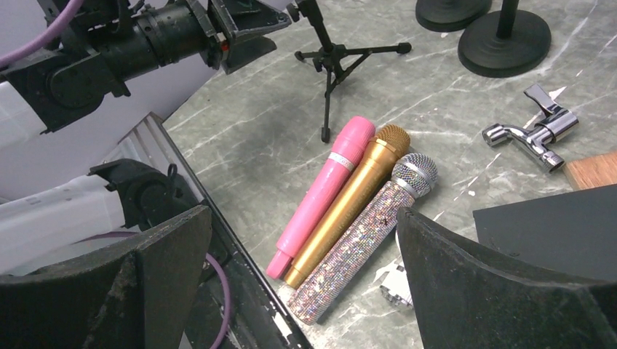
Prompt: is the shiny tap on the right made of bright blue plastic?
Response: no, the tap has a silver, chrome-looking finish.

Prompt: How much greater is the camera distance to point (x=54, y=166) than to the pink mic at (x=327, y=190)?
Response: 20.3 centimetres.

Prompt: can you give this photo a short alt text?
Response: robot workspace with three microphones lying side by side

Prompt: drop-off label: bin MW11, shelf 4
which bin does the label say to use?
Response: the label says to use bin MW11.

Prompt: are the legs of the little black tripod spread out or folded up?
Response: spread out

